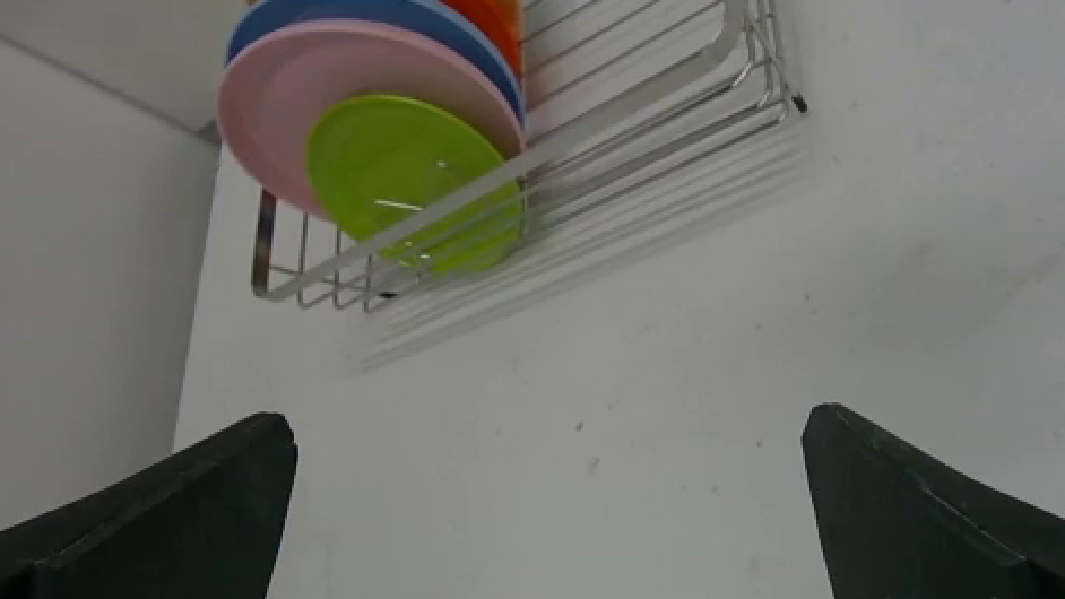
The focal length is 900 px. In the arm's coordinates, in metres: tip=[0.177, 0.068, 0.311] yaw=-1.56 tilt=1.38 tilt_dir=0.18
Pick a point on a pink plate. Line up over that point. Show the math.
Pink plate: pixel (299, 71)
Where the gripper would land: (1052, 596)
Gap right in the image ~ -0.304 m
Gap up in the image ~ 0.313 m
Image right, in the arm's axes = (cos(yaw), sin(yaw)) = (cos(-1.56), sin(-1.56)) = (0.011, -1.000)
Image up, in the arm's axes = (-sin(yaw), cos(yaw)) = (1.000, 0.011)
Move = gap right * image right + gap up * image up = -0.304 * (0.011, -1.000) + 0.313 * (1.000, 0.011) = (0.310, 0.307) m
Goal = tip + move = (0.177, 0.068) + (0.310, 0.307) = (0.487, 0.375) m
Length of the move = sqrt(0.310**2 + 0.307**2) = 0.436 m
Lined up before the move (within 0.02 m)? 0.436 >= 0.02, so no
